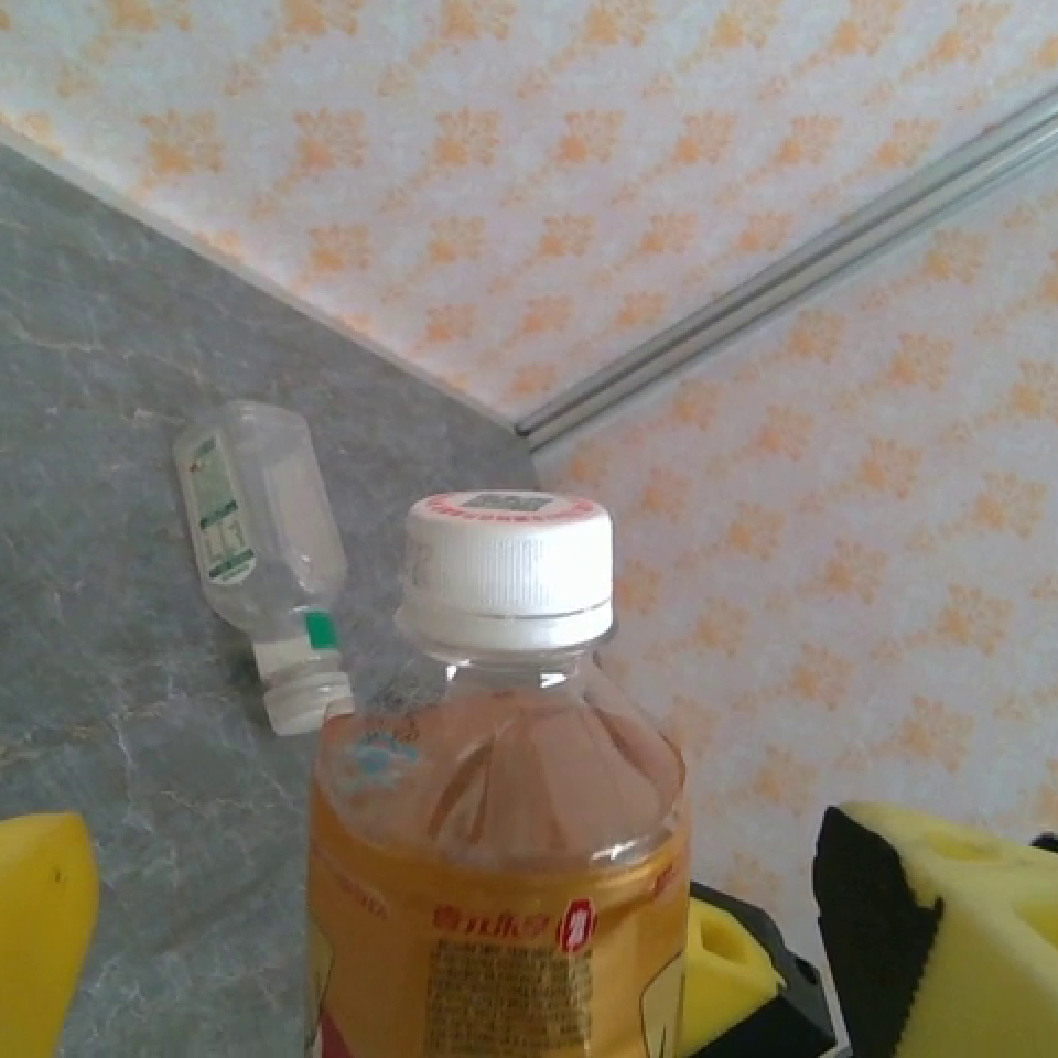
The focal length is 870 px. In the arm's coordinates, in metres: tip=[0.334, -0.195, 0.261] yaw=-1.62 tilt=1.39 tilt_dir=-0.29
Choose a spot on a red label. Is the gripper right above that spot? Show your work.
Red label: at (576, 926)
Going straight down, the gripper lands: left of the picture
Gap right in the picture: about 0.026 m
Gap up in the picture: about 0.000 m
Picture right, in the arm's axes = (cos(yaw), sin(yaw)) = (cos(-1.62), sin(-1.62)) = (-0.049, -0.999)
Picture up, in the arm's axes = (-sin(yaw), cos(yaw)) = (0.999, -0.049)
Move = gap right * picture right + gap up * picture up = 0.026 * (-0.049, -0.999) + 0.000 * (0.999, -0.049) = (-0.001, -0.026) m
New position = tip + move = (0.334, -0.195) + (-0.001, -0.026) = (0.333, -0.221) m
Length of the move = sqrt((-0.001)^2 + (-0.026)^2) = 0.026 m
Lined up (within 0.02 m)? 0.026 >= 0.02, so no
